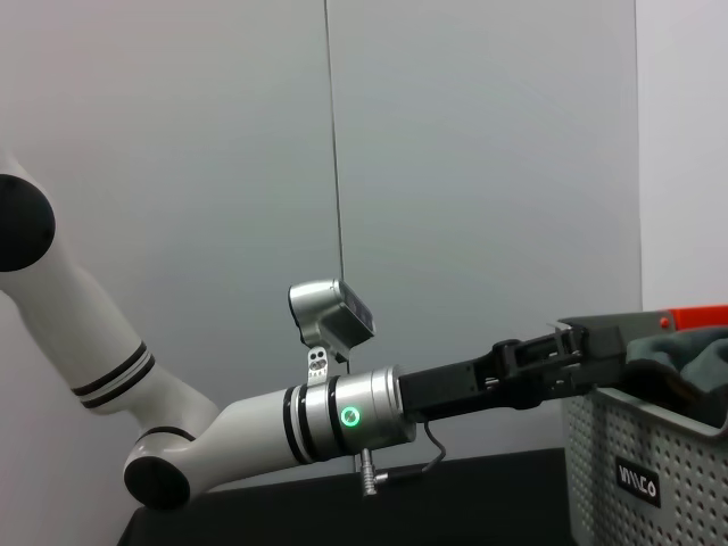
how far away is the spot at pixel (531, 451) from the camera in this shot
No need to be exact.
832 millimetres
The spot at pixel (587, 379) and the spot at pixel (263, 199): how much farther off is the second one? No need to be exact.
355 millimetres
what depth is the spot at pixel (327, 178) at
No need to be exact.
839 millimetres
